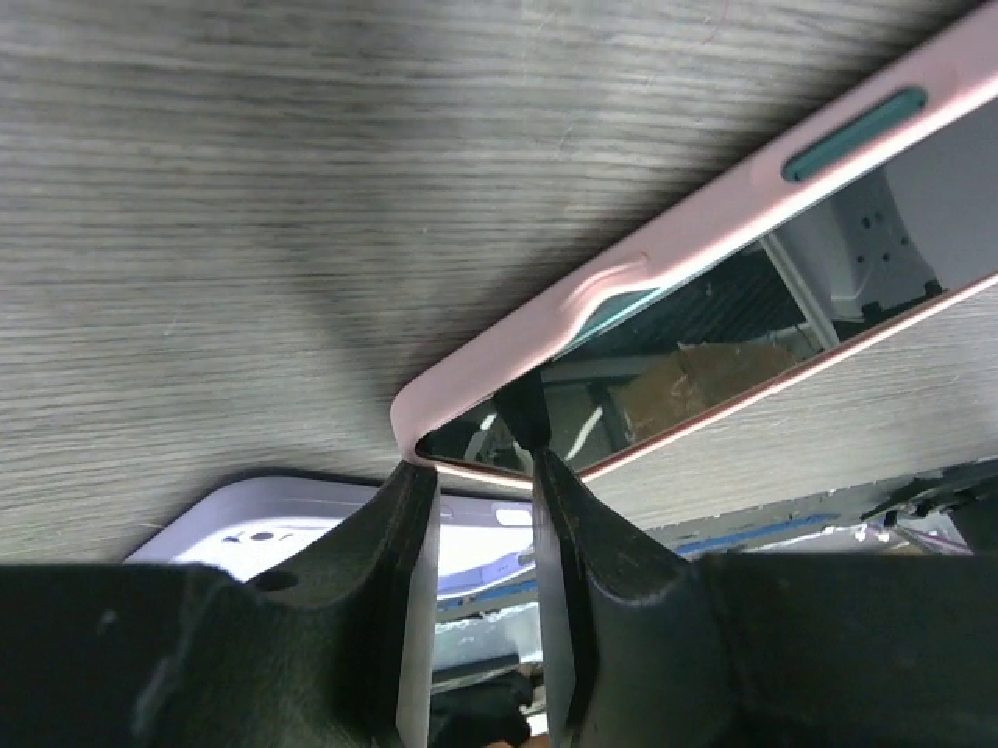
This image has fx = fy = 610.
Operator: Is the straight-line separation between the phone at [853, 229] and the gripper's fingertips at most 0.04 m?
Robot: No.
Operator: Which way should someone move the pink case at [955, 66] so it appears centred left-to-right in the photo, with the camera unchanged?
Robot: left
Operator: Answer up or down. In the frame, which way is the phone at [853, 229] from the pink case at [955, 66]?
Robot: down
